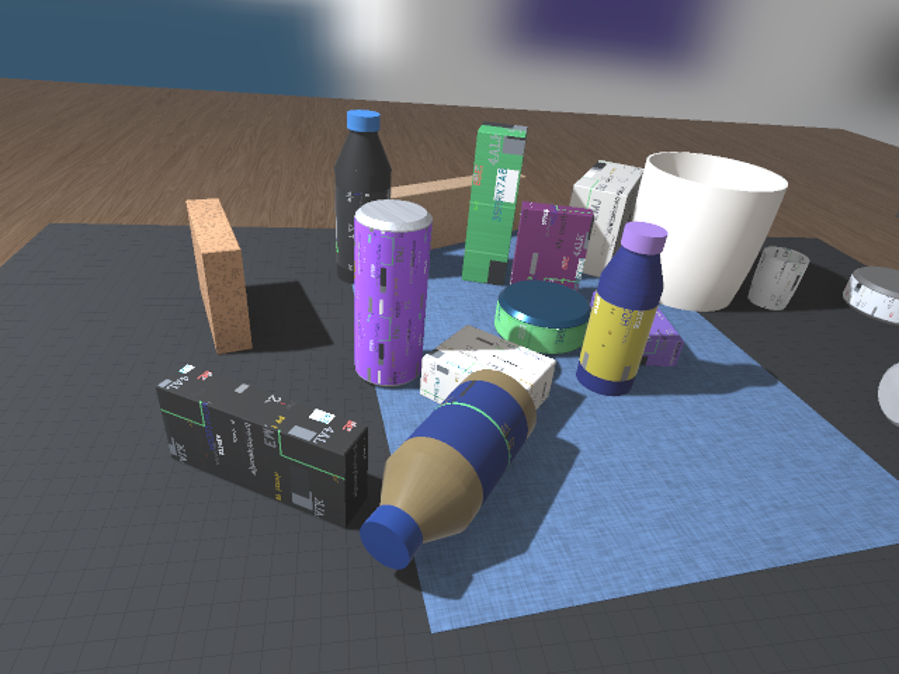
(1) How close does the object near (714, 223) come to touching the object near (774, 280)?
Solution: about 0.9 cm
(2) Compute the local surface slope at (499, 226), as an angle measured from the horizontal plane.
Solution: about 90°
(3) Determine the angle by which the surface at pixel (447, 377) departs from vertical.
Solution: about 1°
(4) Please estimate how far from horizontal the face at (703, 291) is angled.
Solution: about 82°
